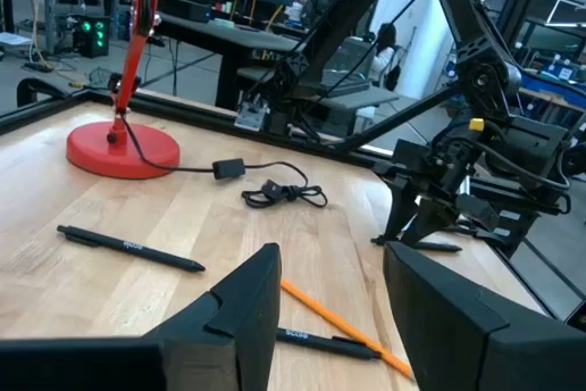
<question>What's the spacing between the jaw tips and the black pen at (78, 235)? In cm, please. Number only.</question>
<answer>32.6</answer>
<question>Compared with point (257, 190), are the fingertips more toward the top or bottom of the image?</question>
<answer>Bottom.</answer>
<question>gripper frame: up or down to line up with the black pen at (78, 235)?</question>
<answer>down</answer>
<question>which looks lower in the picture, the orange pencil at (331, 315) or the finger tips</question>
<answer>The orange pencil at (331, 315).</answer>
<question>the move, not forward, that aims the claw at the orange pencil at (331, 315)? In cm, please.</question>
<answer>2.3 to the right / 17.1 down</answer>
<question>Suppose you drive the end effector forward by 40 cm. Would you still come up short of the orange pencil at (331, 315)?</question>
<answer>No.</answer>
